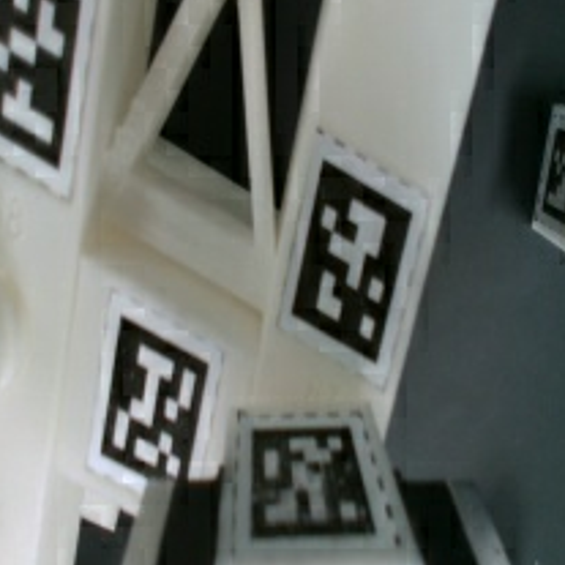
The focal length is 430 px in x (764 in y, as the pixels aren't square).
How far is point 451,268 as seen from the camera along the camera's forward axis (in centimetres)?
19.3

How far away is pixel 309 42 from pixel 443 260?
0.080 m

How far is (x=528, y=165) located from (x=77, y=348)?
18.0cm

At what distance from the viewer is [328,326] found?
3.62 inches

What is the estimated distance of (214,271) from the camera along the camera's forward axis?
0.097 m

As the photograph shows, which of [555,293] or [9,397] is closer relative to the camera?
[9,397]

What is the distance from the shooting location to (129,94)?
10.0 cm

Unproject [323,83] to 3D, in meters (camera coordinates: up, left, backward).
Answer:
(0.022, -0.008, -0.084)

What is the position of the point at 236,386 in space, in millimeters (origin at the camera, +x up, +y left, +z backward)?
(-13, 10, -94)

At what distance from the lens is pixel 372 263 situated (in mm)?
90

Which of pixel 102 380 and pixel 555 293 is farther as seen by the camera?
pixel 555 293

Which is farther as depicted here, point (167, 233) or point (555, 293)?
point (555, 293)

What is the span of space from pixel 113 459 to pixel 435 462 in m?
0.160

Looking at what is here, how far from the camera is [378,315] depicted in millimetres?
92

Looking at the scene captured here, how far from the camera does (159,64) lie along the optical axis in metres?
0.091

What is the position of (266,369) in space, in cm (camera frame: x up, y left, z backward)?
(-1.1, 0.4, -9.3)

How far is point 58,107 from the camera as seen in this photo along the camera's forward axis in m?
0.084

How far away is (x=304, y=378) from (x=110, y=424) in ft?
0.140

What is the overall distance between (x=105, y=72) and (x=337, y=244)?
0.050 metres

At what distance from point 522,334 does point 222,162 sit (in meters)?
0.142

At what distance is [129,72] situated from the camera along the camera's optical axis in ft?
0.321
